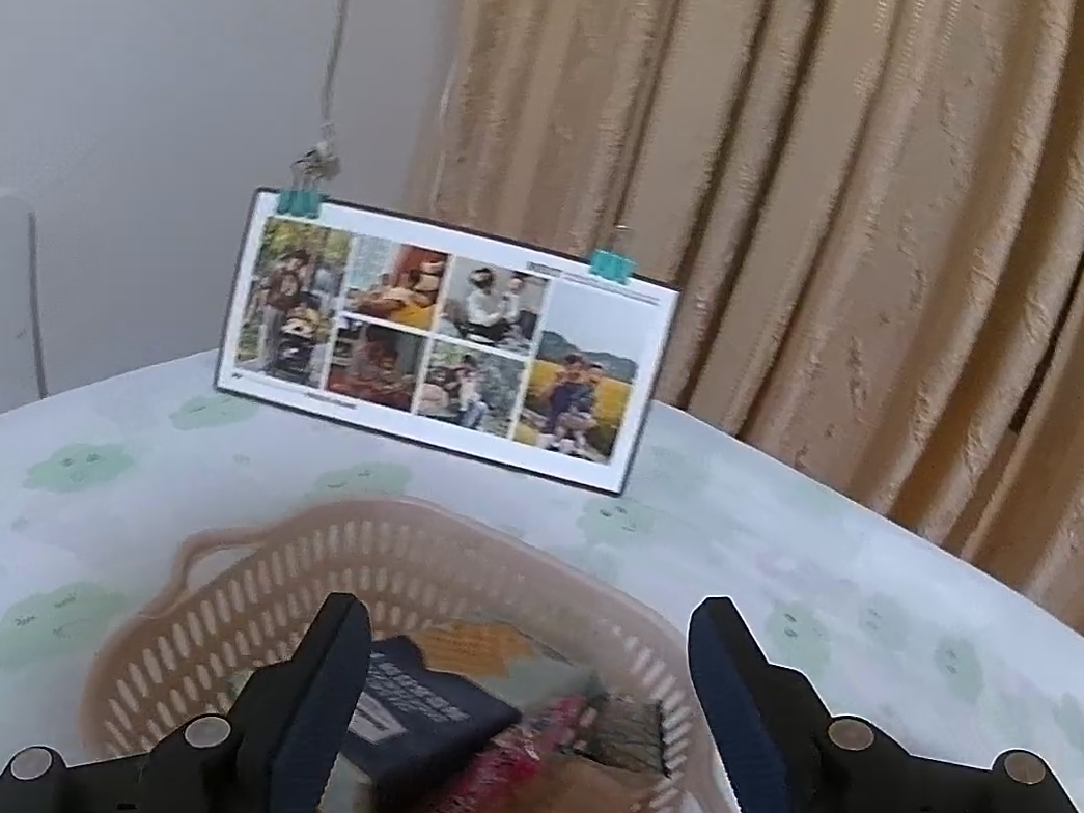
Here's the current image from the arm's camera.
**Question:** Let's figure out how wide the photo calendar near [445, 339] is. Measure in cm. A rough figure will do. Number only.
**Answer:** 14

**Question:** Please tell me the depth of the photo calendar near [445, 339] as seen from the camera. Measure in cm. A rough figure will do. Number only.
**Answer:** 40

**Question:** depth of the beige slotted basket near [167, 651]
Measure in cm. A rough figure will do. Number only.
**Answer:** 17

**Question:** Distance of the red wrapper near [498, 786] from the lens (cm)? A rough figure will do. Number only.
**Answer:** 14

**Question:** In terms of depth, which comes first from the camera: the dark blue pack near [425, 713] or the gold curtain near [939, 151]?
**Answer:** dark blue pack

